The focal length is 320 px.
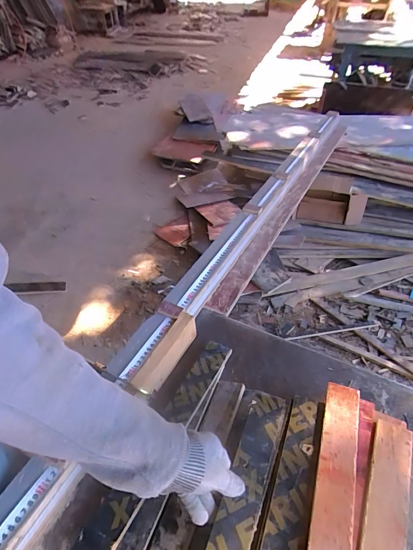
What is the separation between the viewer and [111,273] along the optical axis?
187.7 cm

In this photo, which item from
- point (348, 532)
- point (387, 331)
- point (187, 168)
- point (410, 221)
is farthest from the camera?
point (187, 168)

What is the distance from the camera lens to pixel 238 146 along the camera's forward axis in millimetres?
1909

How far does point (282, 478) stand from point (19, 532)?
13.76 inches

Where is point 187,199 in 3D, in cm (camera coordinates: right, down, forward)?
(-14.0, -55.4, 240.4)

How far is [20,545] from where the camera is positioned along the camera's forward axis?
0.41 metres

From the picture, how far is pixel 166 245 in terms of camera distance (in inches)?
80.40

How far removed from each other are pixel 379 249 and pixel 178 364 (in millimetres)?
1431

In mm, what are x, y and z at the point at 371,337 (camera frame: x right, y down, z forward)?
(718, 273, 1359)

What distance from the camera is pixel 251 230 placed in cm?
87.7

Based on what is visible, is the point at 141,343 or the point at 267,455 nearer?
the point at 267,455

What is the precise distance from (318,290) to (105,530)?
1395mm

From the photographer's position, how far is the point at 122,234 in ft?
6.99

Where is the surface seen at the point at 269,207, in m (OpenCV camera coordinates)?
(0.191, -0.203, 0.982)

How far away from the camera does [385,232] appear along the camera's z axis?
1744 mm

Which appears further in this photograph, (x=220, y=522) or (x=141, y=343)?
(x=141, y=343)

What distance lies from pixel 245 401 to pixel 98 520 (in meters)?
0.28

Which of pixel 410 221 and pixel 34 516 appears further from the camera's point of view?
pixel 410 221

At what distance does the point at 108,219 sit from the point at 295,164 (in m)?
1.45

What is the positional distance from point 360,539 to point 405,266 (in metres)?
1.52

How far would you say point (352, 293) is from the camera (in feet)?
5.09

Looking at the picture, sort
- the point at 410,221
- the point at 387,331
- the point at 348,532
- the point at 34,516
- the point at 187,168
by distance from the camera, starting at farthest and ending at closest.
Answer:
the point at 187,168
the point at 410,221
the point at 387,331
the point at 34,516
the point at 348,532

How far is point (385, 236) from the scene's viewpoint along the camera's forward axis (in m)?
1.72
